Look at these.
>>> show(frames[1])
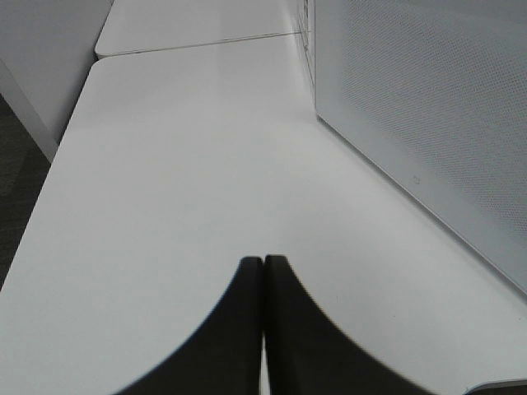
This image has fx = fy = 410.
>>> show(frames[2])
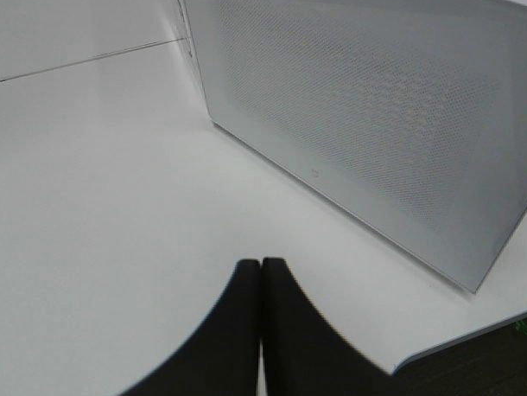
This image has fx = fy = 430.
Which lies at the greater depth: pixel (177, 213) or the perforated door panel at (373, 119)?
pixel (177, 213)
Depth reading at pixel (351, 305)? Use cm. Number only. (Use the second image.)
37.0
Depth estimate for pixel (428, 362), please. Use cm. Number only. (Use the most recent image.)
35.0
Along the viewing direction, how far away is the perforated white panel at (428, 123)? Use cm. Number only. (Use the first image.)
36.2
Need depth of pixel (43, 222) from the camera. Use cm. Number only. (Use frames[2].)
45.5
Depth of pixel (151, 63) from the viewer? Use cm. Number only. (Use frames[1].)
69.8
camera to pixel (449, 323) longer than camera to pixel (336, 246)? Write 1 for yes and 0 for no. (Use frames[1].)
0
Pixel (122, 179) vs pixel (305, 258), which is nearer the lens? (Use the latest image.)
pixel (305, 258)
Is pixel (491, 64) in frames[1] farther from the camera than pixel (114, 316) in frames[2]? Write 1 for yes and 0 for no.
0
